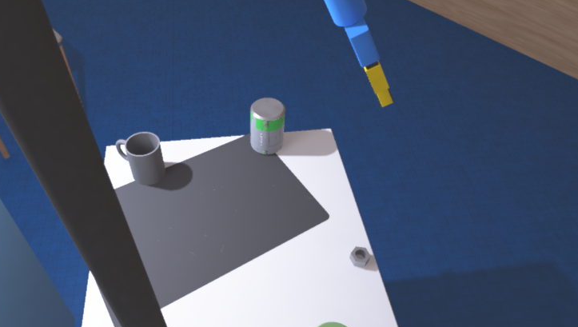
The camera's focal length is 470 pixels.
(1) Which one is less deep in the scene, the nut @ [358, 261] or point [395, 263]? Use a full sentence.
Solution: In the depth comparison of the nut @ [358, 261] and point [395, 263], the closer one is the nut @ [358, 261].
(2) For the mug @ [145, 164] and point [21, 140], whose distance to the camera is larger? Use a full sentence.
Solution: Of the mug @ [145, 164] and point [21, 140], the one with the larger depth is the mug @ [145, 164].
(3) How far apart are the nut @ [358, 261] and the can @ [267, 125] in real space, point to point? Use a full sentence.
Solution: The vector from the nut @ [358, 261] to the can @ [267, 125] has a length of 13.1 inches.
